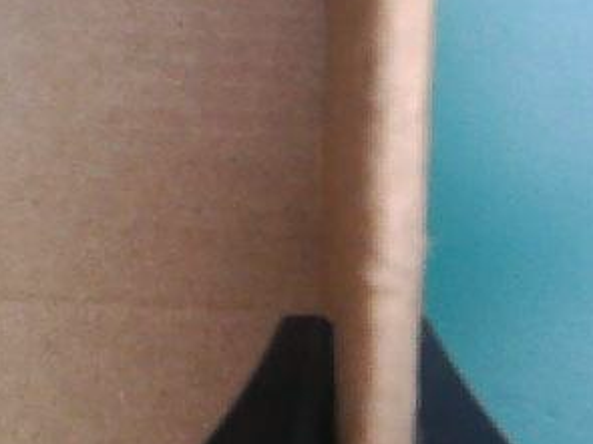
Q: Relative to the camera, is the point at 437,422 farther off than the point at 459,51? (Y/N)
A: N
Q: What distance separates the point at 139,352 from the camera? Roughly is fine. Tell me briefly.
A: It's about 16 cm away.
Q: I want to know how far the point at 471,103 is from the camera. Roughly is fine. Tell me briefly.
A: Approximately 17 cm.
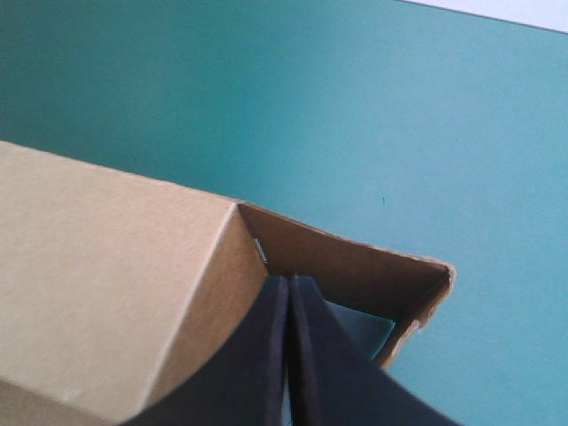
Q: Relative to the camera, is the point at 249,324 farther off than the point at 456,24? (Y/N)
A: N
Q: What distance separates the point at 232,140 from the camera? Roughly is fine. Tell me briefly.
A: It's about 43 cm away.
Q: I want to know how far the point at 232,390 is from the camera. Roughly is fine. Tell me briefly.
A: Approximately 7 cm.
